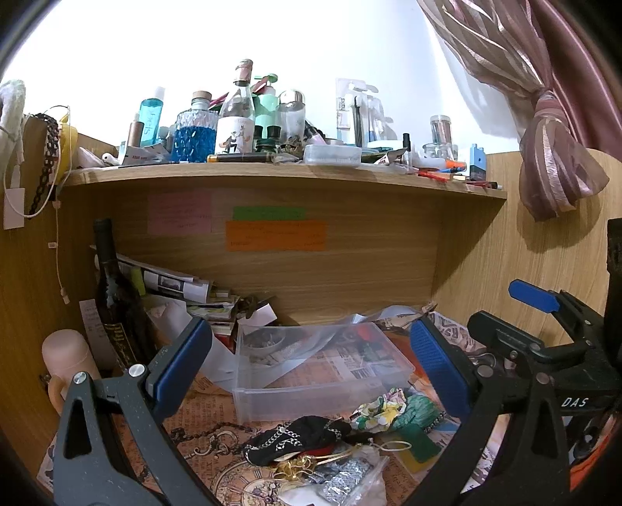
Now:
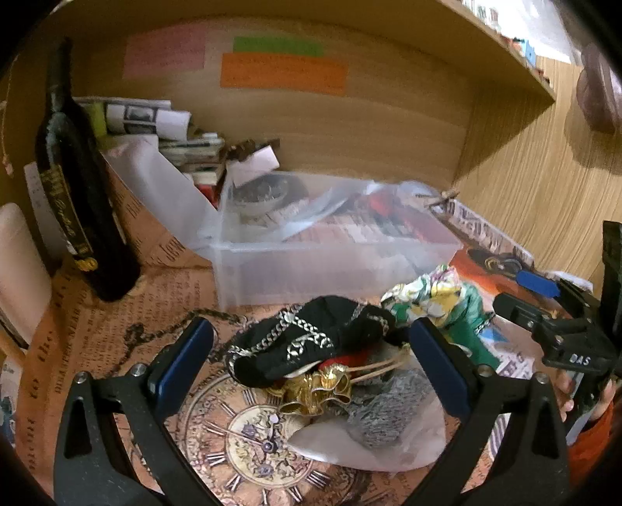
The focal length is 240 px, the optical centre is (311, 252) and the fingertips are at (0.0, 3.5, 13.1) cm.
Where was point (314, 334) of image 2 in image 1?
[291, 439]
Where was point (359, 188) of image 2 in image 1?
[345, 322]
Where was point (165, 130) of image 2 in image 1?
[190, 296]
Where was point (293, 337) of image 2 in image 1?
[281, 440]
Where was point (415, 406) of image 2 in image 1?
[359, 479]
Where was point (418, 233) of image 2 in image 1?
[394, 355]
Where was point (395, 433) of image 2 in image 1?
[345, 493]
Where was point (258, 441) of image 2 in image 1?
[262, 497]
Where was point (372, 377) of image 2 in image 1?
[331, 461]
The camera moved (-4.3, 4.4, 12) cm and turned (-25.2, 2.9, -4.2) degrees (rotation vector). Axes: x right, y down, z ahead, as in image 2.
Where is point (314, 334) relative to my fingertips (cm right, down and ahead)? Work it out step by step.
Same point in image 1: (291, 439)
Lens distortion: too large to triangulate
Depth ~ 12.7 cm
Right of the camera ~ 0.2 cm
Down from the camera ~ 4.5 cm
From the fingertips = (right, down, depth) - fingertips = (0.2, 4.5, 12.7) - (0.0, 3.5, 13.1) = (0.2, 1.0, -0.4) cm
If I closed now, would that point be between the fingertips? yes
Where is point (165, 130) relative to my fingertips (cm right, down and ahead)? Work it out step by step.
Same point in image 1: (190, 296)
Lens distortion: too large to triangulate
Depth ~ 21.0 cm
Right of the camera ~ -16.5 cm
Down from the camera ~ -13.8 cm
From the fingertips = (right, down, depth) - fingertips = (-16.5, -13.8, 21.0) - (0.0, 3.5, 13.1) = (-16.5, -17.3, 7.9) cm
If I closed now, would that point be between the fingertips? no
